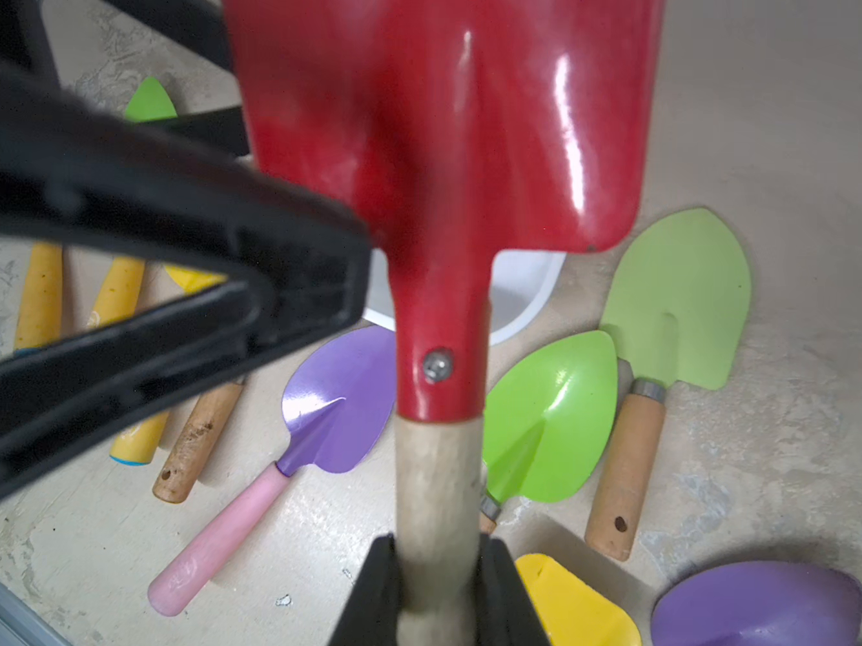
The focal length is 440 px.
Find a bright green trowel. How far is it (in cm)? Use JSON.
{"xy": [550, 410], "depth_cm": 27.0}
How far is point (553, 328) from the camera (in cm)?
28.0
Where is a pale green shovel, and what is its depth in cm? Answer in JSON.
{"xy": [679, 294], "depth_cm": 26.6}
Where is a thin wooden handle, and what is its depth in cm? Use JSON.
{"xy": [640, 417], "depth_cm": 24.3}
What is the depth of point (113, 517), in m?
0.32
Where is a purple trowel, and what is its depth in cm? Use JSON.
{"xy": [343, 385], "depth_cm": 29.3}
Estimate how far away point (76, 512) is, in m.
0.33
